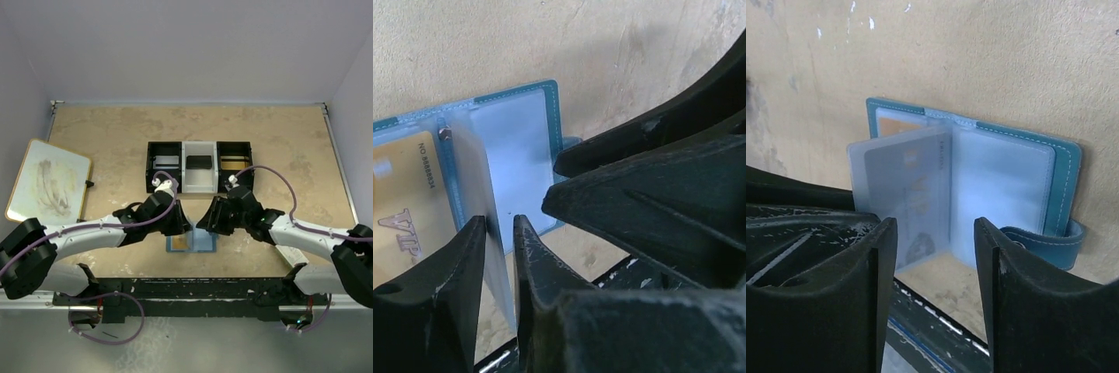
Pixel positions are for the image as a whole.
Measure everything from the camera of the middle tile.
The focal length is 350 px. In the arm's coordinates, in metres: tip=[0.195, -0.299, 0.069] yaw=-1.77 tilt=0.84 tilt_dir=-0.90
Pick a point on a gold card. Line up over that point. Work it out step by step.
Gold card: pixel (385, 201)
Spot straight below the gripper: (463, 202)
Offset right in the picture ≈ -0.032 m
Offset up in the picture ≈ 0.000 m
Picture right, in the arm's axes = (cos(yaw), sin(yaw)) = (cos(-1.77), sin(-1.77)) = (-0.198, -0.980)
Picture up, in the arm's axes = (-sin(yaw), cos(yaw)) = (0.980, -0.198)
Move = offset right * picture right + offset up * picture up = -0.032 * (-0.198, -0.980) + 0.000 * (0.980, -0.198) = (0.006, 0.031) m
Target = tip + move = (0.195, -0.299) + (0.006, 0.031) = (0.201, -0.268) m
Length of the move = sqrt(0.006^2 + 0.031^2) = 0.032 m
Lined up to begin with (within 0.02 m)? 0.032 >= 0.02, so no
